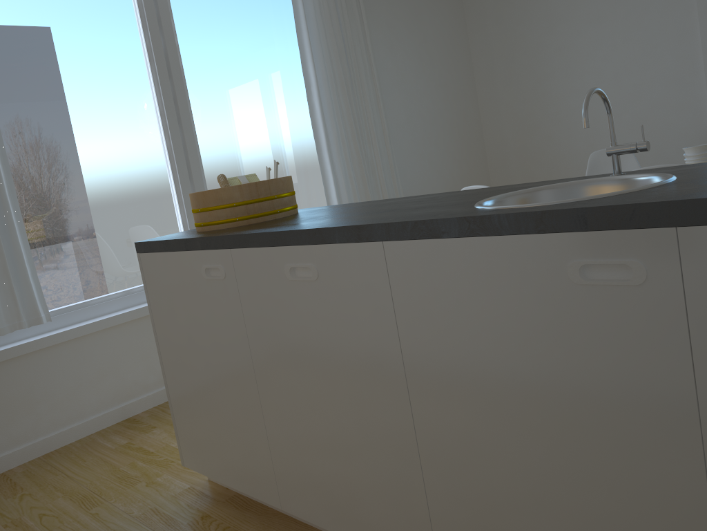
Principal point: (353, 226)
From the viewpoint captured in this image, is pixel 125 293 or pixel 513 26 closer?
pixel 125 293

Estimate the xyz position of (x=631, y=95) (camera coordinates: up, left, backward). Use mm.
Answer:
(1015, -2144, -4714)

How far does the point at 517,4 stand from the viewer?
205 inches

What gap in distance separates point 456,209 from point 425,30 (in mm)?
4156

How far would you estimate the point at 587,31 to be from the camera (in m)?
4.85

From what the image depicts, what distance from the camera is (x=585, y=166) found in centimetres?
507

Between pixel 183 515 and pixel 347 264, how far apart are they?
1272mm

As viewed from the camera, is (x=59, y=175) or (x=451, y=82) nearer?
(x=59, y=175)

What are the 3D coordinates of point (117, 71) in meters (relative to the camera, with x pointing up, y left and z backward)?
(0.85, 1.29, -3.34)

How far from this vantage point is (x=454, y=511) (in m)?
1.35

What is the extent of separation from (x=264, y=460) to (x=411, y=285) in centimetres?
90

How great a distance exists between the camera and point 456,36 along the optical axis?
5458 millimetres

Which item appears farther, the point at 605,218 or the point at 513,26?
the point at 513,26

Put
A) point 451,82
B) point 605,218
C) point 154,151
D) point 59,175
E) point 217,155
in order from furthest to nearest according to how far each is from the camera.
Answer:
point 451,82, point 217,155, point 154,151, point 59,175, point 605,218

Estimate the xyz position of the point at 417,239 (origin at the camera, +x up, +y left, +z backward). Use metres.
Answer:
(-0.03, -0.13, -1.28)

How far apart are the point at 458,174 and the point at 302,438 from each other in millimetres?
3964

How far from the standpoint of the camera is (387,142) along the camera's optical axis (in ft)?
15.2

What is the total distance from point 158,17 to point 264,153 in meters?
1.03

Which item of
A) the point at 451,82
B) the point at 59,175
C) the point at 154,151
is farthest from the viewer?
the point at 451,82

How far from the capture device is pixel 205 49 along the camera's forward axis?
3.74m

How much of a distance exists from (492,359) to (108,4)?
120 inches

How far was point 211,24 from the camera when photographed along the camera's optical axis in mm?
3777

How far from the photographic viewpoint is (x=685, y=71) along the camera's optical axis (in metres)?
4.42
